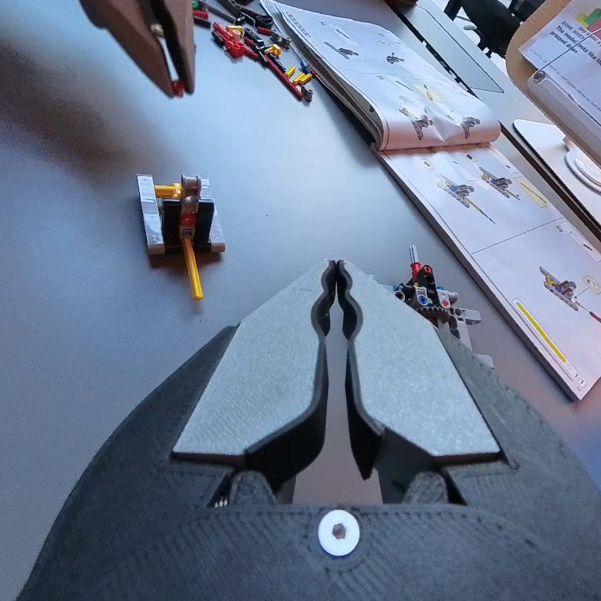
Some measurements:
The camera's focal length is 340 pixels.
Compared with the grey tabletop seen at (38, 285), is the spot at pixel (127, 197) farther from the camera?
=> Yes.
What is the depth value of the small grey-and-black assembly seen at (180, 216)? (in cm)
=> 18.7 cm.
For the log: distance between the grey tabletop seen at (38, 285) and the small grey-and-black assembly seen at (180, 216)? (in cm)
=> 7.1 cm.
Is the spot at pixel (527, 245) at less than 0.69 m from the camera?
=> Yes.
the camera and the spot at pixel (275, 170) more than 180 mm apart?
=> Yes.
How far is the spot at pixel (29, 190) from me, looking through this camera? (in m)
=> 0.201 m.
